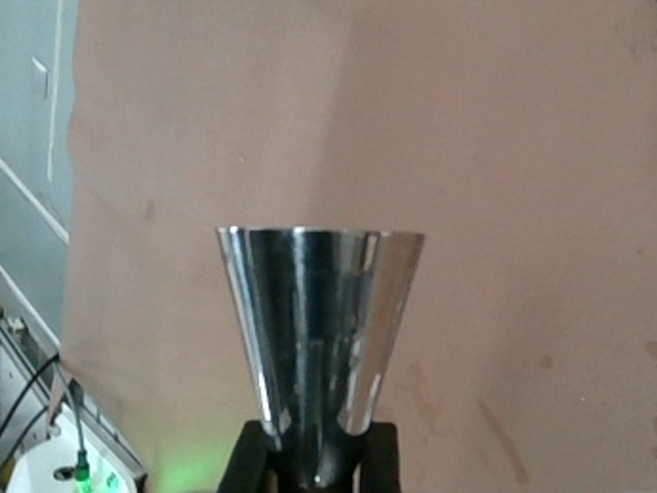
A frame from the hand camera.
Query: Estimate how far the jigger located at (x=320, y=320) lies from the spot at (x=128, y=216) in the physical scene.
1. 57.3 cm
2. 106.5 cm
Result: 1.
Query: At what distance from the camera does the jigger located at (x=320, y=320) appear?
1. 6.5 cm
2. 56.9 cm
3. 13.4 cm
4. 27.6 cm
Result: 3.
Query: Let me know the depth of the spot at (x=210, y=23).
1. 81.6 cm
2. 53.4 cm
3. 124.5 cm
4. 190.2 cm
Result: 2.
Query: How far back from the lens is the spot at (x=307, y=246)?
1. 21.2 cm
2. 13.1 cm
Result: 2.
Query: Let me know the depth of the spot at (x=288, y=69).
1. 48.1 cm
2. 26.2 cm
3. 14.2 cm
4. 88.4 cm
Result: 1.
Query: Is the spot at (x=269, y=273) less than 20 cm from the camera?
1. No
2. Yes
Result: 2.
